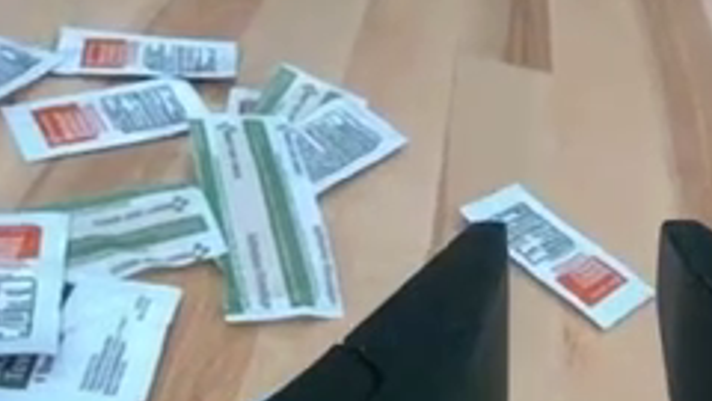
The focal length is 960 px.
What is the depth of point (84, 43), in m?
0.357
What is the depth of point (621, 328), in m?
0.297
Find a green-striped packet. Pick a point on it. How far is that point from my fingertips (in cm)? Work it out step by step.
Where the fingertips would meet: pixel (590, 272), depth ≈ 11.0 cm
Green-striped packet: pixel (280, 262), depth ≈ 28.5 cm
Forward = object depth - fingertip depth = 28.5 - 11.0 = 17.5 cm
Right of the fingertips ≈ -7.6 cm
Down from the fingertips ≈ 2.8 cm
Straight-line distance = √(forward² + right² + down²) = √(17.5² + (-7.6)² + 2.8²) = 19.3 cm
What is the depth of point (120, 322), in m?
0.251
